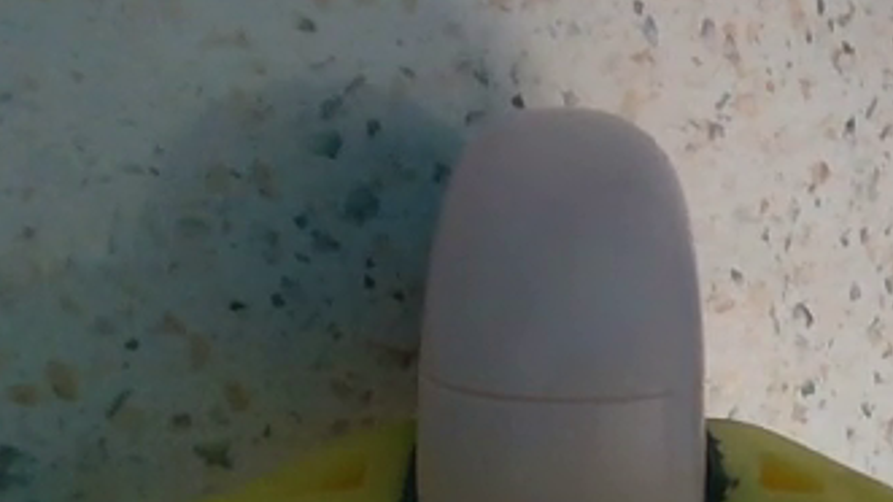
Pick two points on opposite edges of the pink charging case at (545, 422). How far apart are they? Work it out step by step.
Real span ≈ 2.1 cm
Opposite edges: (419, 422), (702, 422)
Span in pixels = 702 - 419 = 283 px
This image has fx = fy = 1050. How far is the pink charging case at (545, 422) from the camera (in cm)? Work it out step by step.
Depth = focal length × real span / span in pixels = 1050 × 2.1 / 283 = 7.8 cm
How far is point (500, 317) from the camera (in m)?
0.073
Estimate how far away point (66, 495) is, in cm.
8.6
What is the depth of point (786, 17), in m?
0.139
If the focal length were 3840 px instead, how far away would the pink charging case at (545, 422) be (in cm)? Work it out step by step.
Depth = focal length × real span / span in pixels = 3840 × 2.1 / 283 = 28.5 cm
